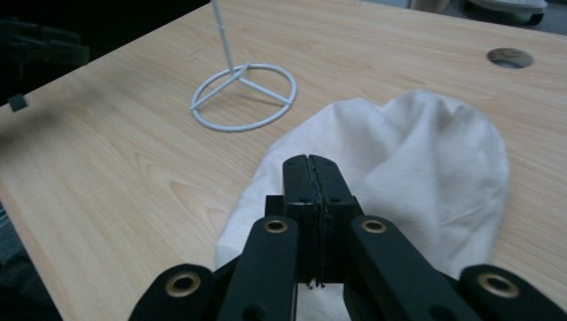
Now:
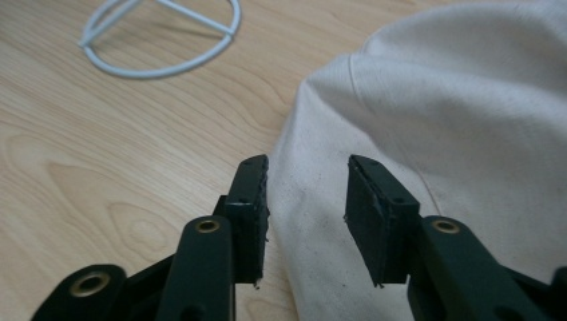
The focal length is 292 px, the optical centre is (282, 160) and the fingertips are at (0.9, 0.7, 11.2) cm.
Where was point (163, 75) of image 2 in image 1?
[243, 130]
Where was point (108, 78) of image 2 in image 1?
[207, 130]
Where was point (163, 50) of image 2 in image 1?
[243, 112]
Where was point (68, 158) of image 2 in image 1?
[182, 179]
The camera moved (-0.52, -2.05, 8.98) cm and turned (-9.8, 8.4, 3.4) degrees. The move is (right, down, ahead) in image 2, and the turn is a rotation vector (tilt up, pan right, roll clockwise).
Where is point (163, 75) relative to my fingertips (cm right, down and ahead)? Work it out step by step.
In image 1: (243, 130)
Lens distortion: small
With the camera's turn undone = (243, 130) rotated by (9.8, -8.4, -3.4) degrees = (193, 80)
Shift in x = 193 - 163 = 30 px
Pixels from centre = 193 - 282 = -89 px
Depth = (focal length * move right - pixels from centre * move ahead) / shift = (292 * (-0.52) - (-89) * 8.98) / 30 = (-151.84 - (-799.22)) / 30 = 647.38 / 30 = 21.6 cm
Right of the camera = (x - centre x) * depth / focal length = (163 - 282) * 21.6 / 292 = -8.8 cm
Down from the camera = (y - centre y) * depth / focal length = (75 - 160) * 21.6 / 292 = -6.3 cm
From the fingertips = (right, down, depth) - fingertips = (-8.8, -6.3, 21.6) - (0.9, 0.7, 11.2) = (-9.7, -7.0, 10.4) cm
Is that point where the fingertips would close? no
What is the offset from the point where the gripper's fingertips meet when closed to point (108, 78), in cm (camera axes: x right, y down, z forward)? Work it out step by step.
In image 1: (207, 130)
Lens distortion: small
With the camera's turn undone = (207, 130) rotated by (9.8, -8.4, -3.4) degrees = (152, 81)
Shift in x = 152 - 108 = 44 px
Pixels from centre = 152 - 282 = -130 px
Depth = (focal length * move right - pixels from centre * move ahead) / shift = (292 * (-0.52) - (-130) * 8.98) / 44 = (-151.84 - (-1167.4)) / 44 = 1015.56 / 44 = 23.1 cm
Right of the camera ≈ -13.9 cm
Down from the camera ≈ -6.6 cm
From the fingertips = (right, down, depth) - fingertips = (-13.9, -6.6, 23.1) - (0.9, 0.7, 11.2) = (-14.8, -7.3, 11.9) cm
Is that point where the fingertips would close? no
